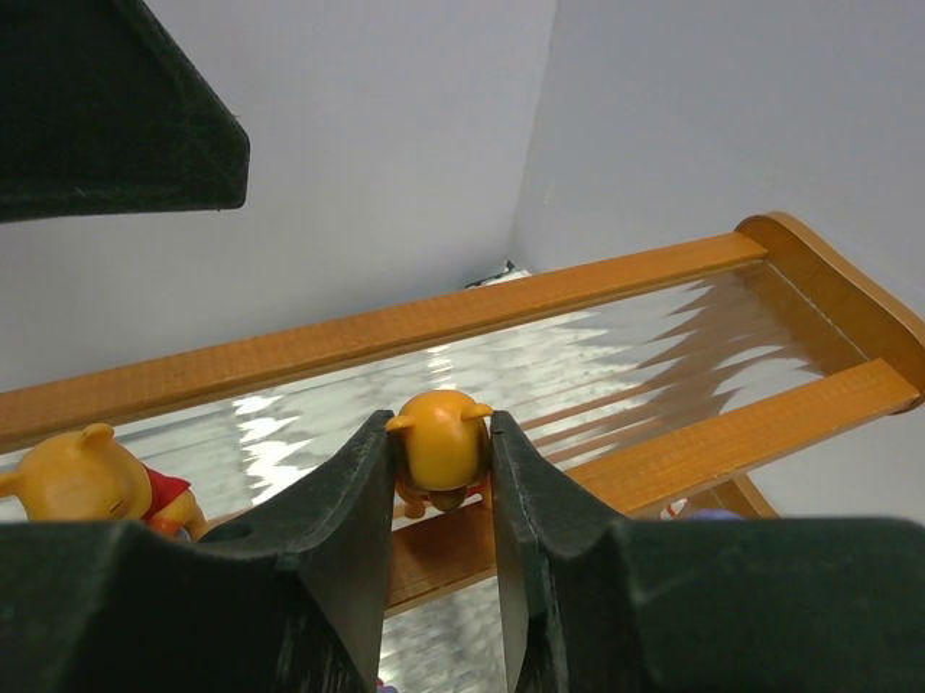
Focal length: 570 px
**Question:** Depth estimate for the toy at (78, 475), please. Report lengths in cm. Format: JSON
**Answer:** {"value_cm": 11.5}

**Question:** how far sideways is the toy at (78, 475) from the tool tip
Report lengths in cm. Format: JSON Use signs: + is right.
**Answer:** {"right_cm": -7.3}

